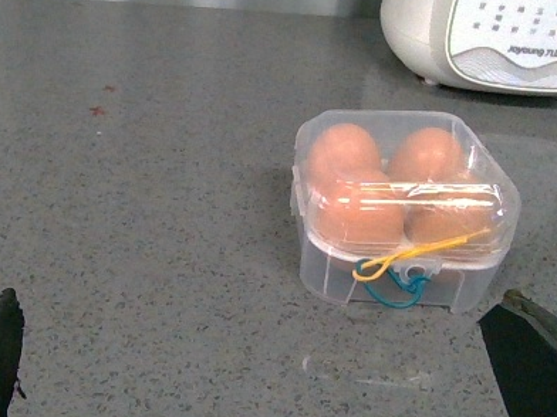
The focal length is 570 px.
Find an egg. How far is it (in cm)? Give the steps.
Position in the image: (428, 155)
Edges: (394, 154), (465, 154)
Span in pixels = 465 - 394 = 71 px
Real span ~ 3.5 cm
Depth = focal length * real span / span in pixels = 570 * 3.5 / 71 = 28.1 cm
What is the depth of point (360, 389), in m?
0.233
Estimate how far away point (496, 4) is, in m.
0.450
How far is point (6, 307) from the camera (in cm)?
9.2
